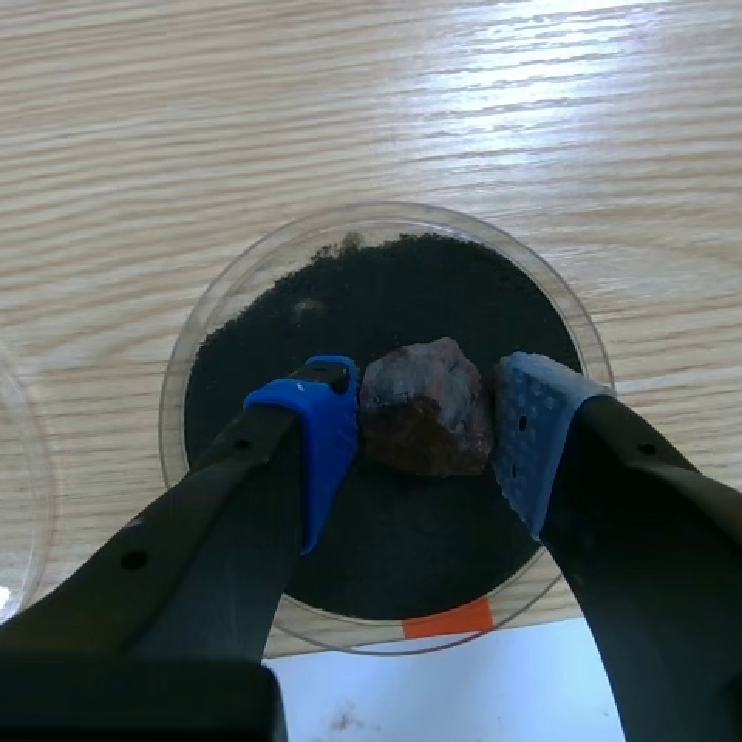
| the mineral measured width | 1.2 inches. |
